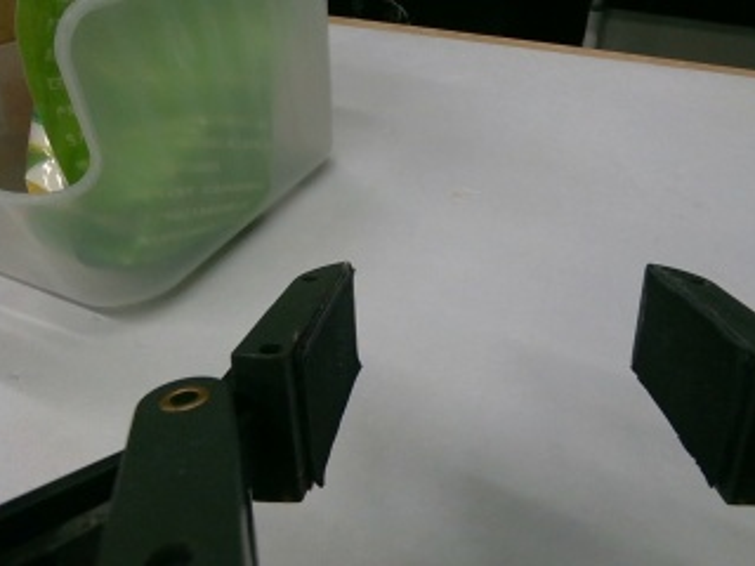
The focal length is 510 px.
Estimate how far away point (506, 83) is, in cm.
31.9
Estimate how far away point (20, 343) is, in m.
0.159
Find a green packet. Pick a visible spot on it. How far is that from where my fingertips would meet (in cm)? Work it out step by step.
Where the fingertips would meet: at (492, 312), depth: about 11.2 cm
Green packet: at (152, 97), depth: about 13.9 cm
Forward = object depth - fingertip depth = 13.9 - 11.2 = 2.7 cm
Right of the fingertips: about -9.1 cm
Down from the fingertips: about -5.7 cm
Total distance = sqrt(forward^2 + right^2 + down^2) = sqrt(2.7^2 + (-9.1)^2 + (-5.7)^2) = 11.1 cm
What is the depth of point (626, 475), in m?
0.129
